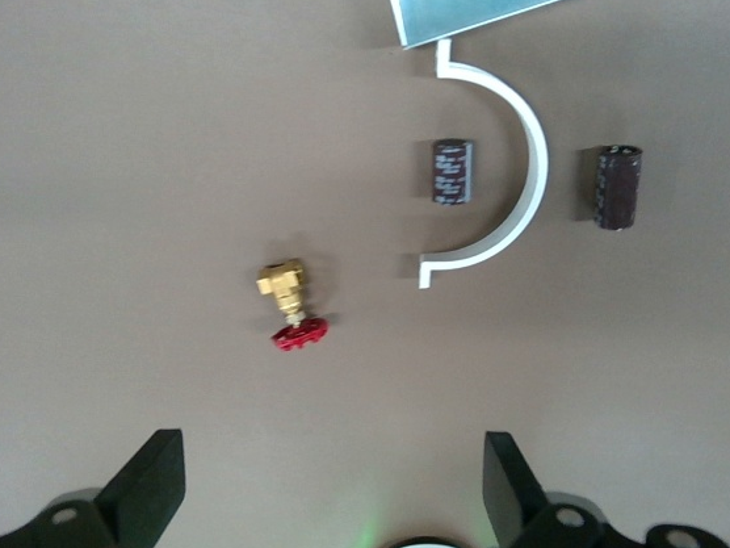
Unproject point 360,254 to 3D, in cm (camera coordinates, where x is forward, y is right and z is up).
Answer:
(45.1, -0.4, 1.7)

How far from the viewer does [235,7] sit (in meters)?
0.360

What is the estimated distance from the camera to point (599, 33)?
0.362m

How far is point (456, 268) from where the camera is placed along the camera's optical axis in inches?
17.93

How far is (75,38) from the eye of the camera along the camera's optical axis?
14.67 inches

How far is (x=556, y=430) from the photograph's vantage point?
0.544 metres

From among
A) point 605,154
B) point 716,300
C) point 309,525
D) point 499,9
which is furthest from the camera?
point 309,525

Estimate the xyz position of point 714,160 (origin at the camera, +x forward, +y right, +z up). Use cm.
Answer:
(40.4, 28.1, 9.1)

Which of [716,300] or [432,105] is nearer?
[432,105]

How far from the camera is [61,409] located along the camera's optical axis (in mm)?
547

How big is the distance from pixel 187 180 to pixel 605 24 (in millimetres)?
343

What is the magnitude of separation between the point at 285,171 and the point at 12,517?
1.903ft

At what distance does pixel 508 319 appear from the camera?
480 millimetres

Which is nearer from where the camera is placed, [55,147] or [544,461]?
[55,147]

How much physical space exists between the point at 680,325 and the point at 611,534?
44.6 centimetres

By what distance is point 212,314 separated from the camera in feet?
1.594

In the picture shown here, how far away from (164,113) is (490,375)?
381mm

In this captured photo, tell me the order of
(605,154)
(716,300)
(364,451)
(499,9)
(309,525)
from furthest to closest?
1. (309,525)
2. (364,451)
3. (716,300)
4. (605,154)
5. (499,9)

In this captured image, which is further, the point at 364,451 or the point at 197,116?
the point at 364,451

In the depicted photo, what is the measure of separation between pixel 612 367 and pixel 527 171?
22.7 cm

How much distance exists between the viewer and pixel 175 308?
48.3cm

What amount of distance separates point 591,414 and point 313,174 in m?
0.380

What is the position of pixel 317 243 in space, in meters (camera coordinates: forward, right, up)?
(0.447, -0.042, 0.027)
